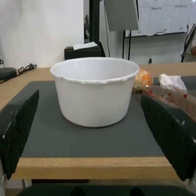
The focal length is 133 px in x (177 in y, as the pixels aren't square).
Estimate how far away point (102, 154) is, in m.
0.250
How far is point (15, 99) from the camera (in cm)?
45.4
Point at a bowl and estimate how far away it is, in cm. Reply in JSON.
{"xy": [94, 91], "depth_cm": 26.1}
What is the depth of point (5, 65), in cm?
84.7
